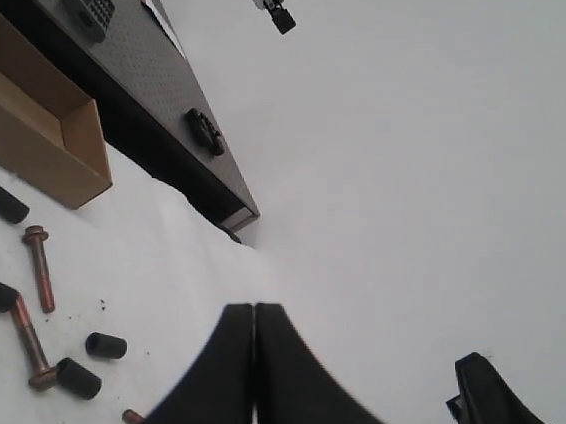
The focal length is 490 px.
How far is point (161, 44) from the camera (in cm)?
124.0
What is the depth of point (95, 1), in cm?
74.9
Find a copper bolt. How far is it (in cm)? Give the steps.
Position in the image: (37, 235)
Opposite edges: (34, 226), (41, 307)
Apparent size = sqrt((41 - 34)^2 + (307 - 226)^2) = 81 px
Actual size ≈ 6.7 cm
Distance from the camera = focal length * actual size / apparent size = 490 * 6.7 / 81 = 40.5 cm
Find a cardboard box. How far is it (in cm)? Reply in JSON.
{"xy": [43, 136], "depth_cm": 42.6}
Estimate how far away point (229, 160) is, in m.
1.155
